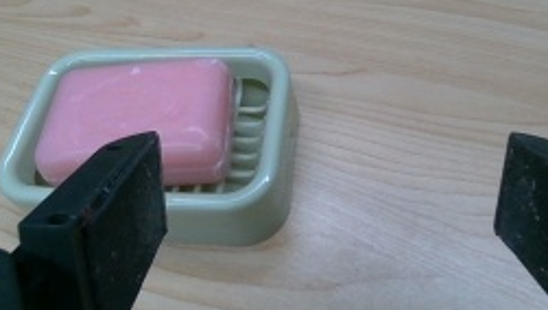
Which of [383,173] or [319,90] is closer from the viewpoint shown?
[383,173]

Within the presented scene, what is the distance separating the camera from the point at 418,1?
271mm

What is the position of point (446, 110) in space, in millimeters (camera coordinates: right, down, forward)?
(84, -22, 228)

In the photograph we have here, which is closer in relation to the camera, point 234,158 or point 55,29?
point 234,158

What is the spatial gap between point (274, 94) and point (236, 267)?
74 millimetres

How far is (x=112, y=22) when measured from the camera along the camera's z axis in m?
0.296

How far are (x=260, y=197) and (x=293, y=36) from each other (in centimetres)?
12.2

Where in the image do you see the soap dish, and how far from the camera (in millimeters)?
[260, 210], 187 millimeters

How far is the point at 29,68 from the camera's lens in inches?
11.17

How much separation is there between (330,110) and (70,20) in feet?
0.596

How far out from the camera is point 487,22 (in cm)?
25.5

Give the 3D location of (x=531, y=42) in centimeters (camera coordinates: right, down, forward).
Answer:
(13.7, -6.0, 24.4)

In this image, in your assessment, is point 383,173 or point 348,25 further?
point 348,25

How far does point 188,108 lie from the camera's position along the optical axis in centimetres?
19.1

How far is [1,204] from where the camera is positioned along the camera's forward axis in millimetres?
233

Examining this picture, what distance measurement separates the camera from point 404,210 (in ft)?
0.665

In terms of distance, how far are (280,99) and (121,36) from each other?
0.137 meters

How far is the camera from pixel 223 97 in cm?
19.7
